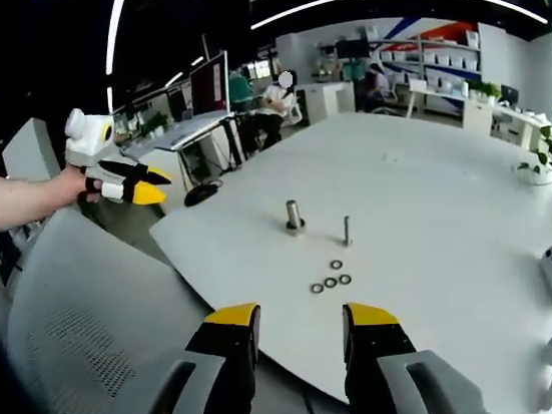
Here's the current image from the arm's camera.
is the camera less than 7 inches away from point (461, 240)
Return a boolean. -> False
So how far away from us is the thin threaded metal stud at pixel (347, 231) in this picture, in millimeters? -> 317 millimeters.
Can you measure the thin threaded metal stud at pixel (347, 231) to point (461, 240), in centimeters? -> 21.9 centimeters.
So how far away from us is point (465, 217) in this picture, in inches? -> 11.7 inches.
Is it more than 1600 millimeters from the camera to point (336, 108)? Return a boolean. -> True
